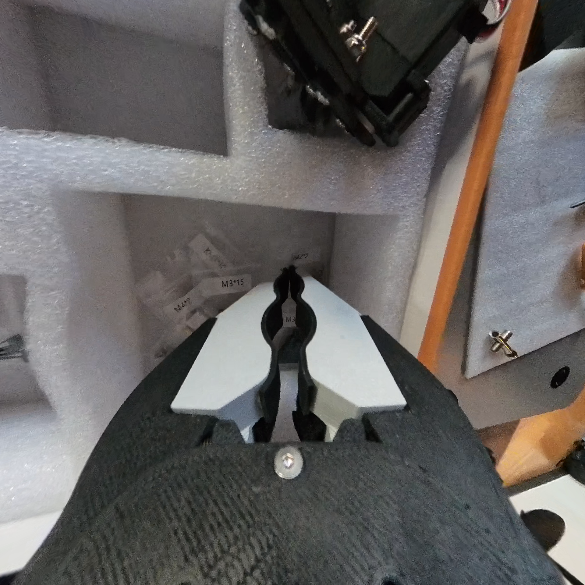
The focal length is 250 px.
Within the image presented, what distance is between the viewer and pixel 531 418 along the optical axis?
194.4cm

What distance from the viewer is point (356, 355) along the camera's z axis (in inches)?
3.12

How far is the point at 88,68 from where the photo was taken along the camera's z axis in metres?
0.104

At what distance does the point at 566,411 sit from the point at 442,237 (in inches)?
125.49

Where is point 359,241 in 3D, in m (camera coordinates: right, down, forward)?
(0.036, -0.028, 0.133)

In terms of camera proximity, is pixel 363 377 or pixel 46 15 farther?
pixel 46 15

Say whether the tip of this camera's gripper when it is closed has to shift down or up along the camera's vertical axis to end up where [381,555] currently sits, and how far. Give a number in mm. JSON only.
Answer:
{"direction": "down", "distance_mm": 55}

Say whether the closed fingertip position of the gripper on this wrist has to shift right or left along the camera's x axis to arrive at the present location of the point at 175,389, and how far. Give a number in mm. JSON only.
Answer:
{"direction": "left", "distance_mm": 31}

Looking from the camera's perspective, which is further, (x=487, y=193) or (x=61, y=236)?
(x=487, y=193)

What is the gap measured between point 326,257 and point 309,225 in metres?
0.025

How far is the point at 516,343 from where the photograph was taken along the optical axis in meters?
0.276

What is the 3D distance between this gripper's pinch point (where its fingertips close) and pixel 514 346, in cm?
29.0

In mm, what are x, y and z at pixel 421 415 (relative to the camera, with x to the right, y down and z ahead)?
(33, 31, 63)

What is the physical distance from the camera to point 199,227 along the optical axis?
0.139 m

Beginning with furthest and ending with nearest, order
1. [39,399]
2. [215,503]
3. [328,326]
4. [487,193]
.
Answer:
1. [487,193]
2. [39,399]
3. [328,326]
4. [215,503]

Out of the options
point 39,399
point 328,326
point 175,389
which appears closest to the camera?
point 175,389

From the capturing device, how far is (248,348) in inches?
3.23

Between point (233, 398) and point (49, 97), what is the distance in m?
0.146

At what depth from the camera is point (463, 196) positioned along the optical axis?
0.095m

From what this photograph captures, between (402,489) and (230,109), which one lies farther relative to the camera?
(230,109)

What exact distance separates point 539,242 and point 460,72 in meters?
0.227

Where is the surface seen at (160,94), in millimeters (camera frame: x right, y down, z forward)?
(-61, -91, 113)

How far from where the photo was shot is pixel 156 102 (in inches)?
4.48

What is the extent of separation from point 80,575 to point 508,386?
16.31 inches

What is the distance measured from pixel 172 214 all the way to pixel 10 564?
150mm

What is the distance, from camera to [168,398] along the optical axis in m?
0.067

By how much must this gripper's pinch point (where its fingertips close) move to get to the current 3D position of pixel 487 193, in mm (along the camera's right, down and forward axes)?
(159, -67, 45)
